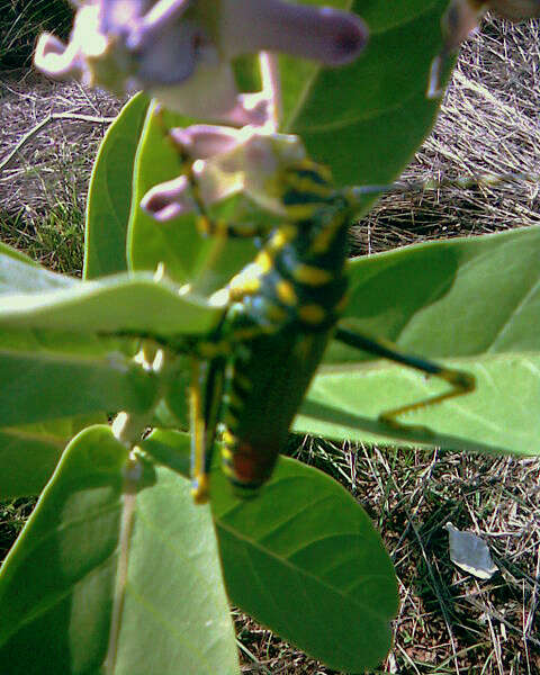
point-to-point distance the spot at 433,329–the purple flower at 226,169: 63 millimetres
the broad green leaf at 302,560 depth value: 252 millimetres
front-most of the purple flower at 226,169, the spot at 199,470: the purple flower at 226,169
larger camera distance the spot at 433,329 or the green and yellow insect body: the spot at 433,329
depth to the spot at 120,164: 237 millimetres
